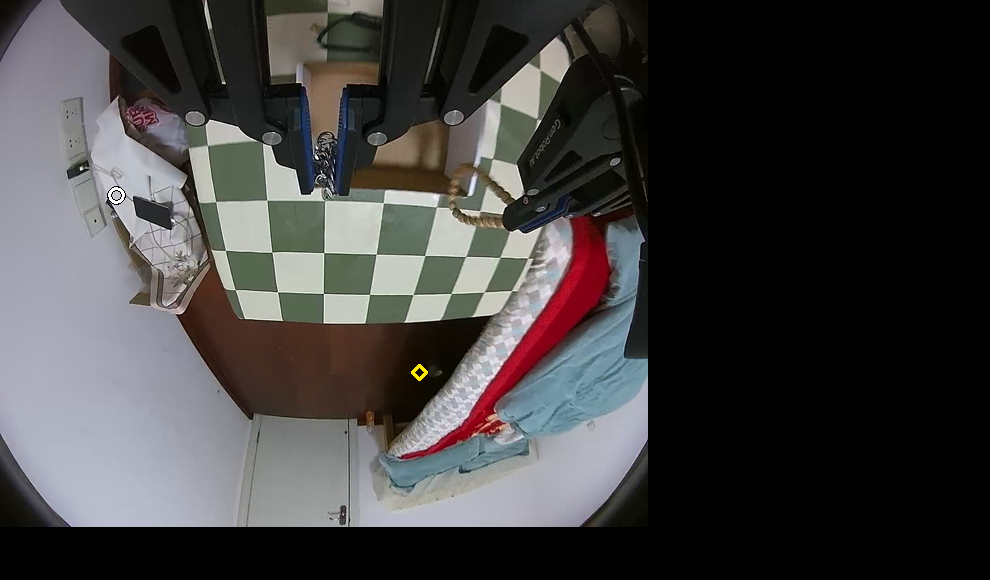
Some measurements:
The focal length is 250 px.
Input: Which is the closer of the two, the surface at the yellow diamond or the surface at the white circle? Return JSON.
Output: {"estimate": "surface at the white circle"}
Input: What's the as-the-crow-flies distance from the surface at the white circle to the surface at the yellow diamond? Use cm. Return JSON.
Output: {"estimate_cm": 178.1}
